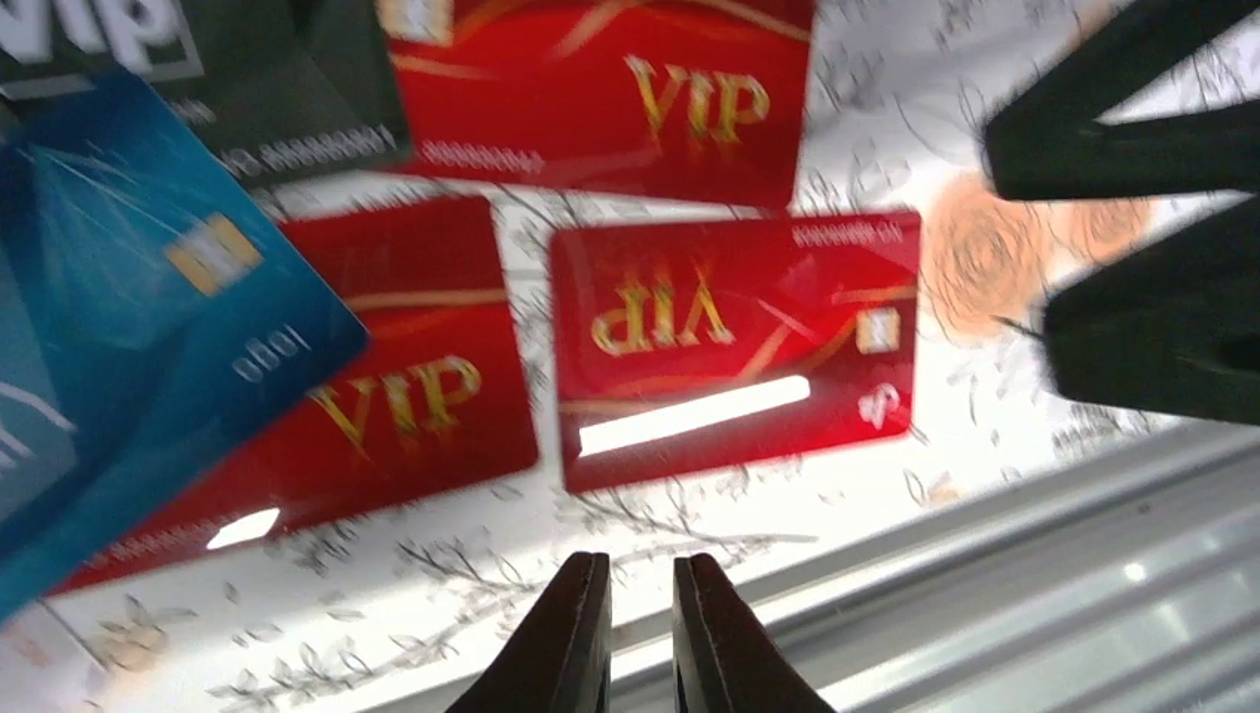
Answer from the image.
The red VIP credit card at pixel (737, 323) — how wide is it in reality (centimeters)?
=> 5.2 centimeters
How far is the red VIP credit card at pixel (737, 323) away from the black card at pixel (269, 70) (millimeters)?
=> 94 millimeters
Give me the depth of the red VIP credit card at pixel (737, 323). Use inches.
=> 5.3 inches
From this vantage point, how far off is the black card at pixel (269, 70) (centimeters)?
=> 10.0 centimeters
